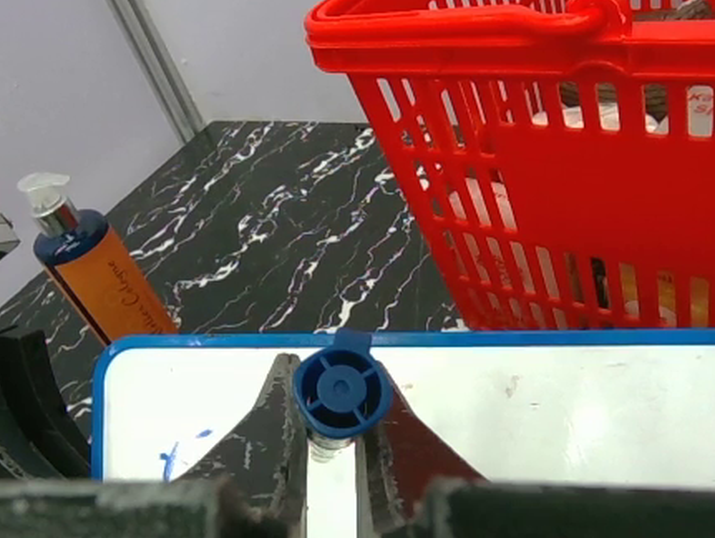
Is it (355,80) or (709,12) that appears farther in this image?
(709,12)

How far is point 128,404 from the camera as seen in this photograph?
281 mm

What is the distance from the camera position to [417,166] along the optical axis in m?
0.364

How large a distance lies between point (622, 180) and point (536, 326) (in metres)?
0.140

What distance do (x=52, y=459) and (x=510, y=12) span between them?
10.44 inches

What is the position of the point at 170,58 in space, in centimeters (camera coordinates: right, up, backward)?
(-24.1, 26.9, -83.9)

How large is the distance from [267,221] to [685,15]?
0.398 m

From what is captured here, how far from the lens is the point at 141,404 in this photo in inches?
10.99

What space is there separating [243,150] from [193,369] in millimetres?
559

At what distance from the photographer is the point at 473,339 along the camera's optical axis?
24.3 centimetres

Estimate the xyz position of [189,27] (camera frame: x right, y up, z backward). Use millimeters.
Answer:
(-202, 290, -787)

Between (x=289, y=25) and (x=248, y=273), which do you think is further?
(x=289, y=25)

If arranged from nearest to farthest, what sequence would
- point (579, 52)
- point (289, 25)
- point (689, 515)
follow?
point (689, 515) → point (579, 52) → point (289, 25)

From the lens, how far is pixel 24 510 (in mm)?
36

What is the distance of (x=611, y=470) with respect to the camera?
225 millimetres

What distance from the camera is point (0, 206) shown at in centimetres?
70.2

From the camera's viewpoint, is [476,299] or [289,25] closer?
[476,299]

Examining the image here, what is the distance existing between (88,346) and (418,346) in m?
0.434

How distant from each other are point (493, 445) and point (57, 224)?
1.138ft

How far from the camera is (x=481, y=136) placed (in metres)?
0.318

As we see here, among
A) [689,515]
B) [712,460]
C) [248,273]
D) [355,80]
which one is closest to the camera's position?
[689,515]

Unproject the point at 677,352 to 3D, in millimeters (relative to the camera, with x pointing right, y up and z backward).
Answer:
(110, -29, -223)

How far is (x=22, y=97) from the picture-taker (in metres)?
0.711
